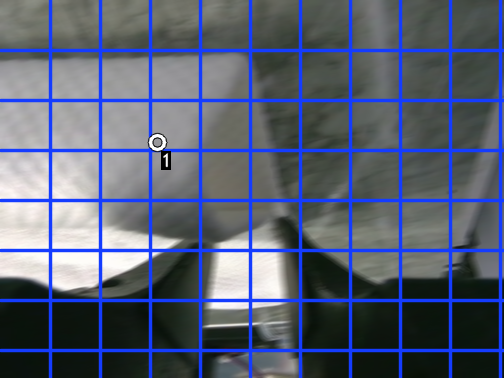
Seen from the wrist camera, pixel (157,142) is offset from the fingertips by 0.014 m to the left.
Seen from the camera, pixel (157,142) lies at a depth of 0.061 m.
